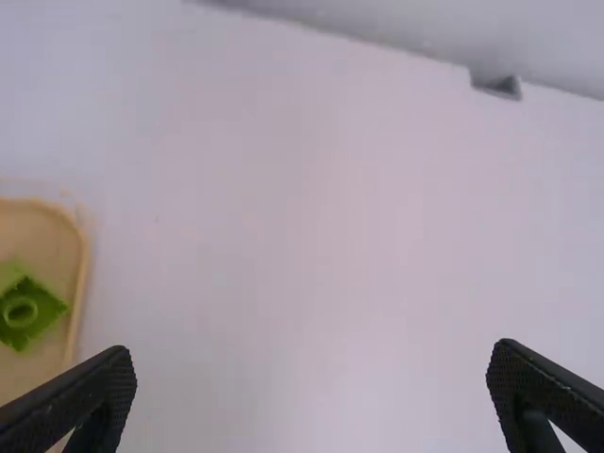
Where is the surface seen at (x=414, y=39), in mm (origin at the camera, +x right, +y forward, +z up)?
(110, 385, 201)

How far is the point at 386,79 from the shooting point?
1.185 ft

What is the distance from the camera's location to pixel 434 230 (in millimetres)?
312

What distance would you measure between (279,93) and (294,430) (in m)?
0.256

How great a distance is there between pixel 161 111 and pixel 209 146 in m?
0.044

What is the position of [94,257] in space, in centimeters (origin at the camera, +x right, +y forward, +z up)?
(-13.3, 22.6, -1.7)

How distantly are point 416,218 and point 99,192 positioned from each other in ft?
0.786

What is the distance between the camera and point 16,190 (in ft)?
0.739

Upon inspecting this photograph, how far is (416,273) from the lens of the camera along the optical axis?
0.292 metres

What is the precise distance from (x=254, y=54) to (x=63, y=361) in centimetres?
27.1

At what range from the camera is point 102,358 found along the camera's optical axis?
83mm

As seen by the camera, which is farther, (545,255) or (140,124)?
(545,255)

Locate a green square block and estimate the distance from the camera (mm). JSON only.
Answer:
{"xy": [28, 312], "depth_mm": 193}

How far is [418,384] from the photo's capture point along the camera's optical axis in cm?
26.0

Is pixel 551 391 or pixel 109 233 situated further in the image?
pixel 109 233

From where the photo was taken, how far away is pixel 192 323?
9.04 inches

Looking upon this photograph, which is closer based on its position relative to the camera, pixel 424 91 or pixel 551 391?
pixel 551 391

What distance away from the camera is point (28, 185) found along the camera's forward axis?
228 millimetres
